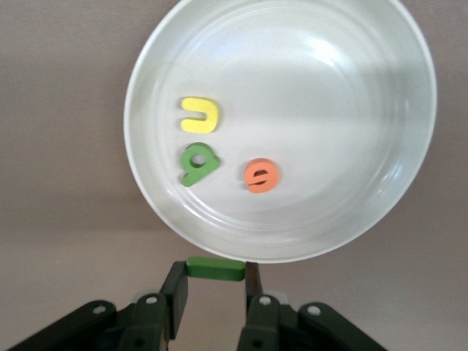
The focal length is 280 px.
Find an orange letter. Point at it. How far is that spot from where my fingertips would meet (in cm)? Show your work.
Where the fingertips would meet: pixel (217, 279), depth: about 16.4 cm
Orange letter: pixel (262, 175), depth: about 20.9 cm
Ahead = object depth - fingertip depth = 20.9 - 16.4 = 4.5 cm
Right of the fingertips: about 3.0 cm
Down from the fingertips: about -6.1 cm
Straight-line distance = sqrt(ahead^2 + right^2 + down^2) = sqrt(4.5^2 + 3.0^2 + (-6.1)^2) = 8.2 cm
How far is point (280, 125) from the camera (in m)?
0.20
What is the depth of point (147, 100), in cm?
17.8
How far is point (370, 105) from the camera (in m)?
0.19
